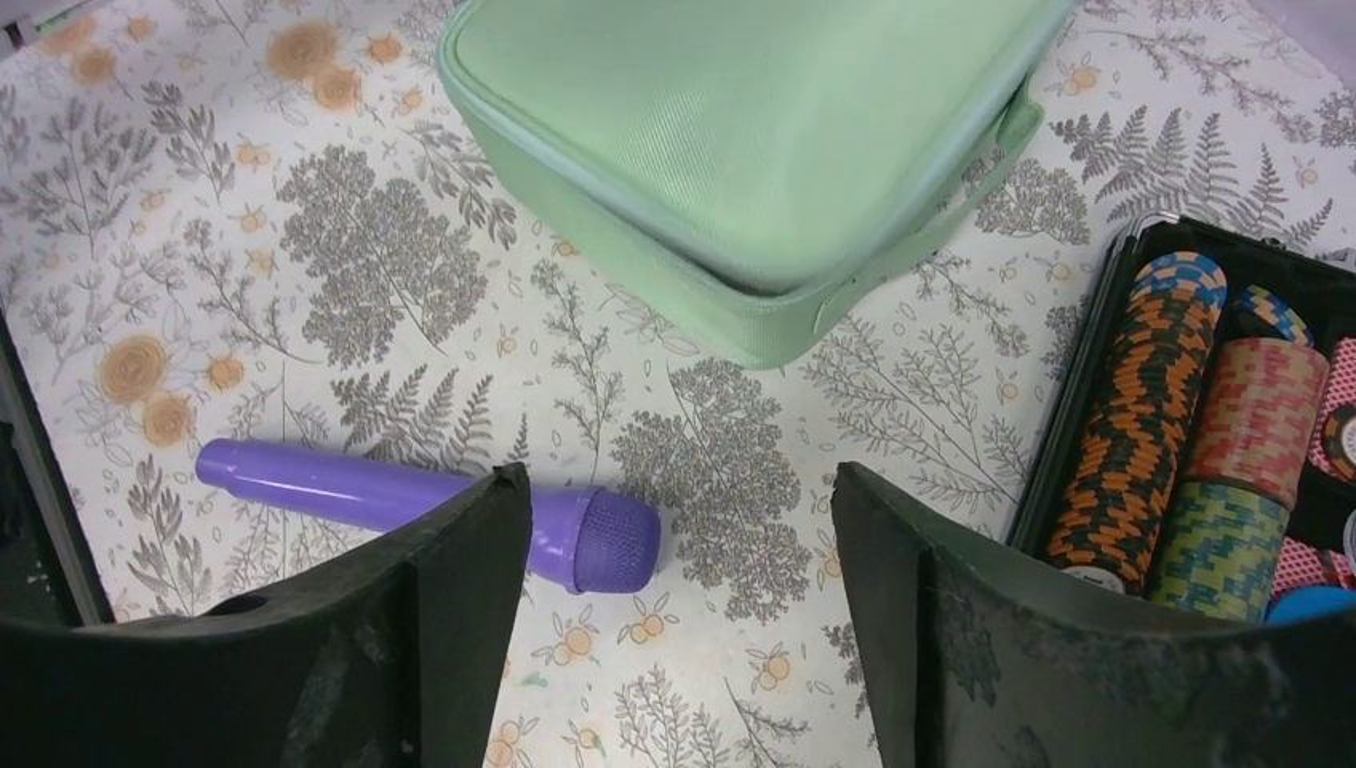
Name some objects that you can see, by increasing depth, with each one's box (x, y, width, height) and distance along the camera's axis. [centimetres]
- purple toy microphone: [195, 438, 465, 156]; 29.4 cm
- blue round object: [1236, 285, 78, 62]; 30.4 cm
- black tray: [1007, 213, 349, 344]; 31.2 cm
- black tray: [0, 320, 114, 306]; 35.7 cm

